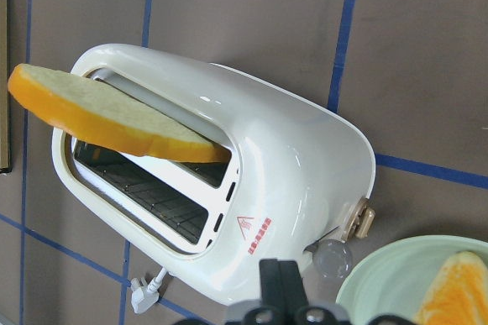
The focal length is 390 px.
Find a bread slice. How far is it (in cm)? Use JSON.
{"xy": [86, 107], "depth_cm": 19.0}
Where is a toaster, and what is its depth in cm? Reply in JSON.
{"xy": [293, 186], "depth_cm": 21.4}
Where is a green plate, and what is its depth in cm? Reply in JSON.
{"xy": [388, 282], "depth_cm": 34.8}
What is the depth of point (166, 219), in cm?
27.1
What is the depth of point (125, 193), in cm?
28.7
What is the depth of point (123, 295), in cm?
53.7
